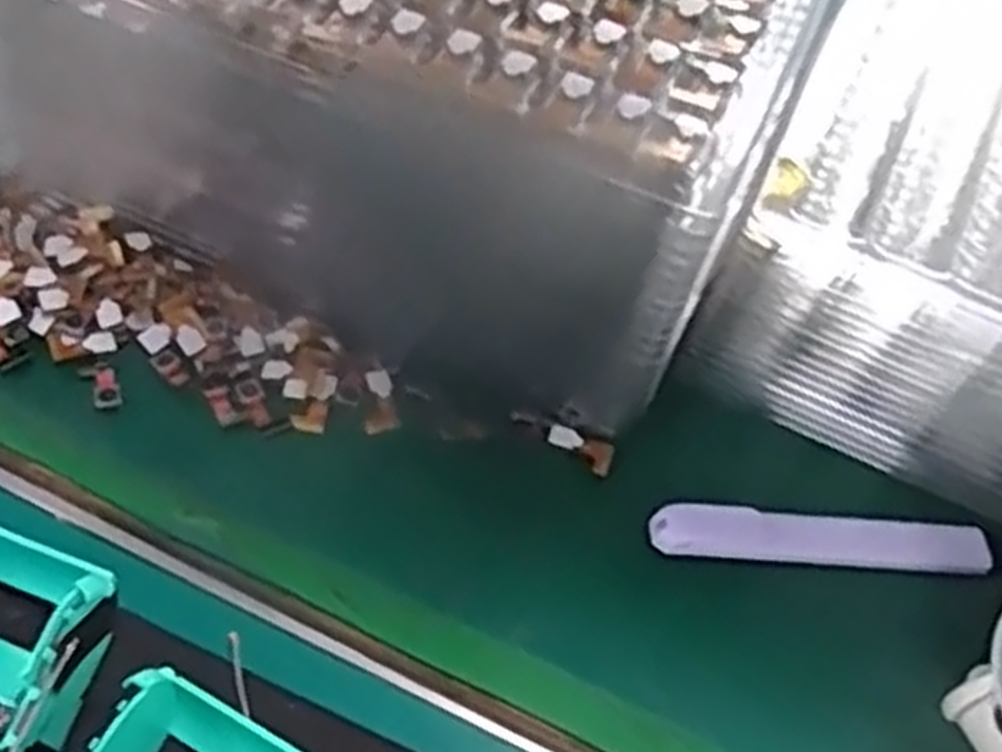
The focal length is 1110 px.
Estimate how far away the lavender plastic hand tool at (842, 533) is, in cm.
36.2
